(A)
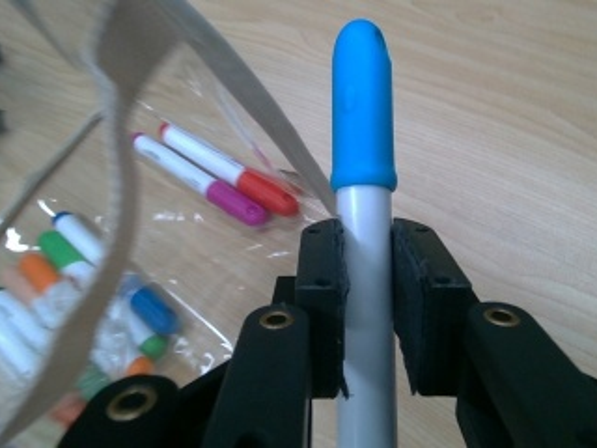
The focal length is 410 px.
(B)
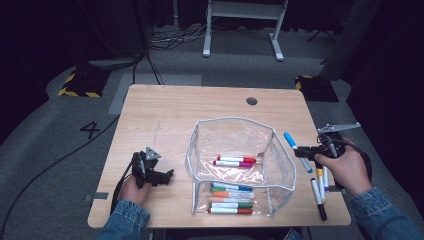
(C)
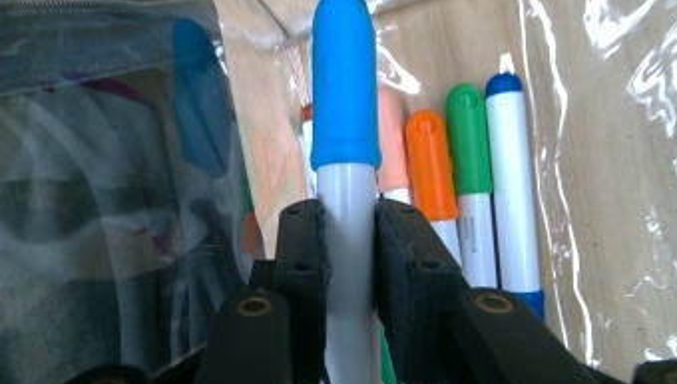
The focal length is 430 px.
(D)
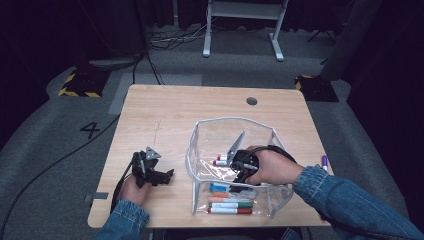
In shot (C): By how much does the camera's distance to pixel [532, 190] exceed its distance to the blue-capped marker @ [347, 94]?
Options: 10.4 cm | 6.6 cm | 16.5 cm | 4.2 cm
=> 6.6 cm
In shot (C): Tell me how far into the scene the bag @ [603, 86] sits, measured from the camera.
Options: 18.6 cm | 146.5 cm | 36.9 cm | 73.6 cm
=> 18.6 cm
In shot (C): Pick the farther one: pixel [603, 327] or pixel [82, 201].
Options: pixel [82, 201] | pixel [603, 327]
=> pixel [82, 201]
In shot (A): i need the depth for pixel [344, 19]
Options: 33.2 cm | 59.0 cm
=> 33.2 cm
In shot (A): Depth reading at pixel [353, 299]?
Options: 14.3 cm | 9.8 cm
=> 9.8 cm
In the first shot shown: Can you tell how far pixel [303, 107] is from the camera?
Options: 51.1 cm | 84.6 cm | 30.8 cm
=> 30.8 cm
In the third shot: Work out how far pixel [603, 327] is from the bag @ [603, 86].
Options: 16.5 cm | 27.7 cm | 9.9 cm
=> 9.9 cm
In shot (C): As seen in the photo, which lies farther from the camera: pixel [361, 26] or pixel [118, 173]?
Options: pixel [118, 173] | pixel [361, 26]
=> pixel [118, 173]
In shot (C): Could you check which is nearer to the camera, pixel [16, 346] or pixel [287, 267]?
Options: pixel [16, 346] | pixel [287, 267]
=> pixel [287, 267]
